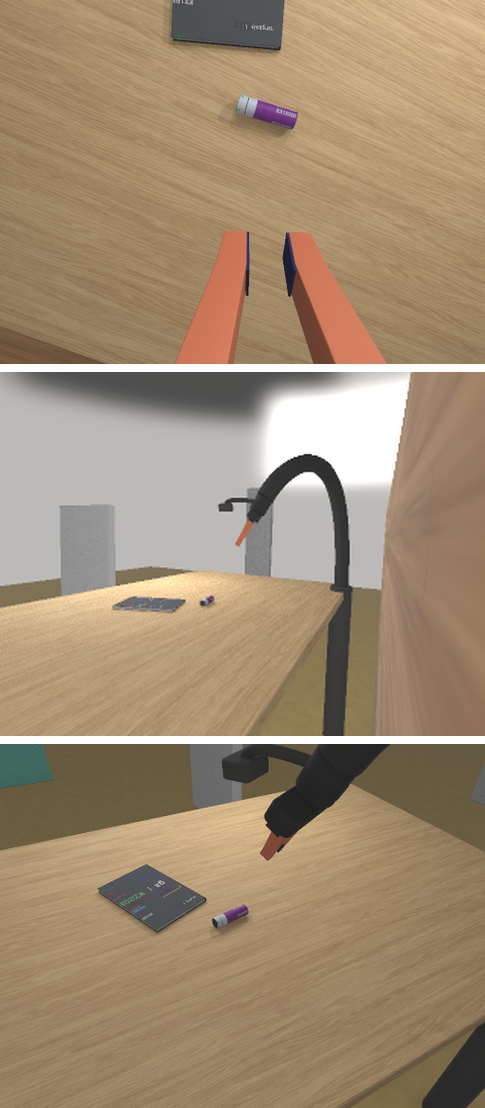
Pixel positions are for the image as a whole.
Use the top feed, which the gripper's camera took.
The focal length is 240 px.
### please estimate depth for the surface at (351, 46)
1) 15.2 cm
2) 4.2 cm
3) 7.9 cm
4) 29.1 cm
4

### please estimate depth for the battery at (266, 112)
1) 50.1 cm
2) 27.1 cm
2

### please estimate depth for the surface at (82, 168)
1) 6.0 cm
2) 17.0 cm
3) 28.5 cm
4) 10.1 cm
3

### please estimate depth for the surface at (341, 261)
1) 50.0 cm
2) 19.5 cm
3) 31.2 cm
3

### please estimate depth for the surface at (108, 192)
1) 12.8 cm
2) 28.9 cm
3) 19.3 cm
2

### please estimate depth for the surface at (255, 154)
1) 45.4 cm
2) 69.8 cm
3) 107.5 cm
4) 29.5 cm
4

